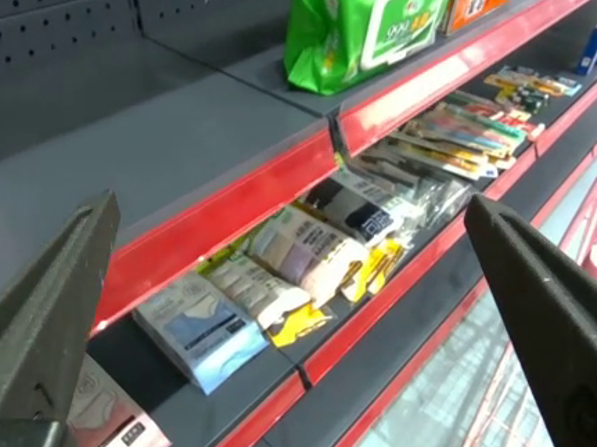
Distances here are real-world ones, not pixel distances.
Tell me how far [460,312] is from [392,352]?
0.265 m

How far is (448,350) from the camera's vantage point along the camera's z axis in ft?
4.197

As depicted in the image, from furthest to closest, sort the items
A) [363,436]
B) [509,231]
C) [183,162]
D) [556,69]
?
[556,69]
[363,436]
[183,162]
[509,231]

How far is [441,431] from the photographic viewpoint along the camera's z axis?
3.698 feet

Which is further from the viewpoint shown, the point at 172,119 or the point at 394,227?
the point at 394,227

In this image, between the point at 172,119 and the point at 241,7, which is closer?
the point at 172,119

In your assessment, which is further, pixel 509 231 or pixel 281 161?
pixel 281 161

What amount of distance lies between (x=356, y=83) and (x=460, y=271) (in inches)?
40.13

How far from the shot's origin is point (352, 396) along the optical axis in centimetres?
103.6

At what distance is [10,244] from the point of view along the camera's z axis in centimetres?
27.5

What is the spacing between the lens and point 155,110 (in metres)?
0.410

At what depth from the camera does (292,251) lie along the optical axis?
30.87 inches

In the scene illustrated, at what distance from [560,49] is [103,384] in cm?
164.7

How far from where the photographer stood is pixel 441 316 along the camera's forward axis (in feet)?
4.009

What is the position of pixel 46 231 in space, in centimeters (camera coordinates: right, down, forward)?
(-16.5, 0.6, 28.4)

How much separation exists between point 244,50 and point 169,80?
103mm

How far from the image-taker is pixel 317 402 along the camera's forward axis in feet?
3.328

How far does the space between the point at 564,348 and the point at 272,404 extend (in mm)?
618

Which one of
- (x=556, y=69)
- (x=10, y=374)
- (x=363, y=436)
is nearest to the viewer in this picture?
(x=10, y=374)

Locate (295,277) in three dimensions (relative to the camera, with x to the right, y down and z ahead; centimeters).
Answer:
(-0.7, 9.1, 76.2)

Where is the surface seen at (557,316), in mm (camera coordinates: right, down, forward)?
(51, 19, 95)

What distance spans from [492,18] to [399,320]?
2.568ft

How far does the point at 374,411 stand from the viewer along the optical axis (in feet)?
3.452
